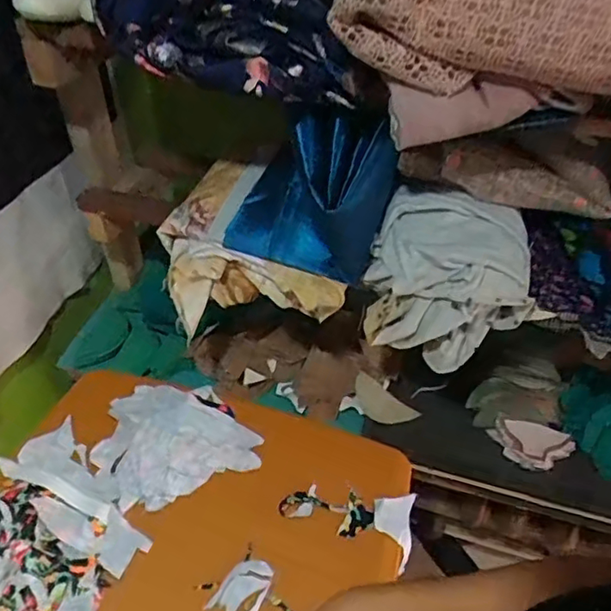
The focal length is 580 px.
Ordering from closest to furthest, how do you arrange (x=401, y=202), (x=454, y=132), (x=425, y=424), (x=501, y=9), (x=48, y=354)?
(x=501, y=9)
(x=454, y=132)
(x=401, y=202)
(x=425, y=424)
(x=48, y=354)

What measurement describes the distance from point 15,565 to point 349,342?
615 mm

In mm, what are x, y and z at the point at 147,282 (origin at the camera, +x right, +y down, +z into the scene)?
(-291, -42, 1073)

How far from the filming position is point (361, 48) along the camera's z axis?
1.748 feet

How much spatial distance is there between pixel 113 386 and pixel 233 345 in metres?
0.22

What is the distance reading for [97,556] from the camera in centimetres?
62.5

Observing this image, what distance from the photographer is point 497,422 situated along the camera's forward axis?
859 mm

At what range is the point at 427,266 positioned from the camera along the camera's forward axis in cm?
66.7

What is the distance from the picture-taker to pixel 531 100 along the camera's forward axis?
0.57 m

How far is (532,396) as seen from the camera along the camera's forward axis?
0.87 meters

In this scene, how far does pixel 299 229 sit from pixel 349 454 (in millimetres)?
284

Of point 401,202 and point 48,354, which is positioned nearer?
point 401,202

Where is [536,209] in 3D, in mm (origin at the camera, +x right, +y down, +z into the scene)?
(281, -117, 708)

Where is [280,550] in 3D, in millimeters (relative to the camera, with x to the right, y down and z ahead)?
(-28, 266, 632)

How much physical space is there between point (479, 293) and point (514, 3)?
0.28 meters

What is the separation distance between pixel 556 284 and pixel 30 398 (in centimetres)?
86.5

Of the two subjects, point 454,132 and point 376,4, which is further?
point 454,132

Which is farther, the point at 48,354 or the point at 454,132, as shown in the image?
the point at 48,354

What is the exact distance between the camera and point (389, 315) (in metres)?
0.71

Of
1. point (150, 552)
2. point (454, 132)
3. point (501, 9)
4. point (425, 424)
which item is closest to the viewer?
point (501, 9)

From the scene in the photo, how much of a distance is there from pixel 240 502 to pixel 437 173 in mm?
450

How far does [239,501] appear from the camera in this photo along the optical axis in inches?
27.14

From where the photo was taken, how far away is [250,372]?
90.7cm
